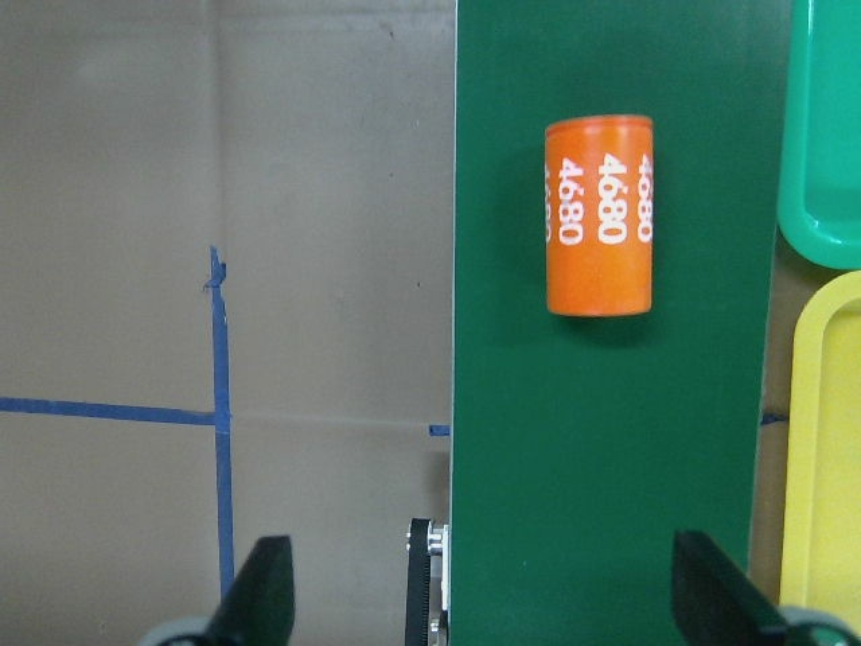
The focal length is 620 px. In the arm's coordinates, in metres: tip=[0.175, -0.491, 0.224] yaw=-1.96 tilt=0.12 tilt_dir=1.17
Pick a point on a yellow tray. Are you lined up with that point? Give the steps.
Yellow tray: at (821, 578)
Where the gripper would land: (494, 412)
Error right in the picture ≈ 0.192 m
Error up in the picture ≈ -0.117 m
Picture right, in the arm's axes = (cos(yaw), sin(yaw)) = (cos(-1.96), sin(-1.96)) = (-0.379, -0.925)
Picture up, in the arm's axes = (-sin(yaw), cos(yaw)) = (0.925, -0.379)
Move = error right * picture right + error up * picture up = 0.192 * (-0.379, -0.925) + (-0.117) * (0.925, -0.379) = (-0.181, -0.133) m
Target = tip + move = (0.175, -0.491) + (-0.181, -0.133) = (-0.006, -0.624) m
Distance to move = sqrt((-0.181)^2 + (-0.133)^2) = 0.225 m
Lined up (within 0.02 m)? 0.225 >= 0.02, so no
